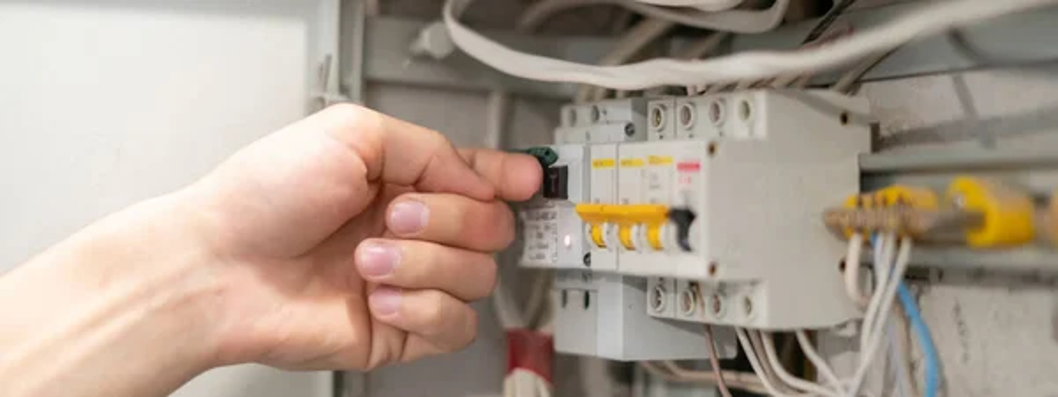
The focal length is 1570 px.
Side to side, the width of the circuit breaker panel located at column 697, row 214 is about 3.3 in.
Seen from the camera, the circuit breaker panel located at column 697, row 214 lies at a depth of 19.3 in.
